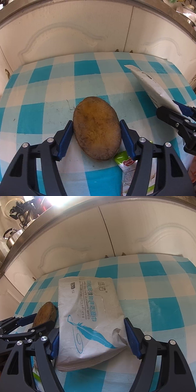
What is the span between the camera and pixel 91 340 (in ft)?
0.276

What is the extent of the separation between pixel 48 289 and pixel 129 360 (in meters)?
0.273

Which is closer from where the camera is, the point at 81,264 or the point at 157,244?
the point at 157,244

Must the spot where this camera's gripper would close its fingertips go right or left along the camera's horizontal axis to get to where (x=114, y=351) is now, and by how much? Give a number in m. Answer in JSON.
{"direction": "right", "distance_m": 0.017}

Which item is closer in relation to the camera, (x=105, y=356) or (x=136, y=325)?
(x=105, y=356)

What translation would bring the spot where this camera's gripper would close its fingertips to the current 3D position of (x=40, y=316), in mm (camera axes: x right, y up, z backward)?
(-119, -6, -36)

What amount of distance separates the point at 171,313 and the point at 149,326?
0.145 ft

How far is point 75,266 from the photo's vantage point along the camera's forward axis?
0.962 ft

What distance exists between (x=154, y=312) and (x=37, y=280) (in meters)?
0.447

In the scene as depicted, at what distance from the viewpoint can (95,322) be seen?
3.94 inches

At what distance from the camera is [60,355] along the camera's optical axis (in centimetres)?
6.9

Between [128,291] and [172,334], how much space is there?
10.6 centimetres

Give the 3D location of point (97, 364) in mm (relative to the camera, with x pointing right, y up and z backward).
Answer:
(0, -91, -95)

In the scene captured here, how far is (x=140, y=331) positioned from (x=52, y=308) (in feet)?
0.522

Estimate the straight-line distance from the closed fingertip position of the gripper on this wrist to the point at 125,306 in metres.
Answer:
0.050

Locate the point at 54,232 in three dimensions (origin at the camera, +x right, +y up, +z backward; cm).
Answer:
(-13.3, 19.3, -21.8)

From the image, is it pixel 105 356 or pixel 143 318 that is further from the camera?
pixel 143 318

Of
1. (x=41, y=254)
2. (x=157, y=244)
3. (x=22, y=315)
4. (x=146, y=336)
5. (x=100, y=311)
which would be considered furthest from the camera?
(x=41, y=254)

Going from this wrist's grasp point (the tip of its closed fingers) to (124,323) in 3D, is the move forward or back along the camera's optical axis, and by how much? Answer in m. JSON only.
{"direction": "back", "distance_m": 0.024}

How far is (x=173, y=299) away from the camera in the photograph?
0.385 ft

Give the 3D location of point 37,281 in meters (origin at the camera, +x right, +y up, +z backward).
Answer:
(-0.272, 0.060, -0.353)

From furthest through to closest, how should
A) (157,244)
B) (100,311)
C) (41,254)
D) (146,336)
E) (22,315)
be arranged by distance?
(41,254) > (22,315) > (157,244) > (100,311) > (146,336)

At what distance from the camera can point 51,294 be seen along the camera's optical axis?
0.235 metres

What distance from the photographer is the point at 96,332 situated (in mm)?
91

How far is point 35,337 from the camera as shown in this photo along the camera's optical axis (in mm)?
97

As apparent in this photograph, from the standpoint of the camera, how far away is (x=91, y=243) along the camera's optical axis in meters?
0.243

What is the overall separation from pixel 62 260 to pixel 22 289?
1.734 ft
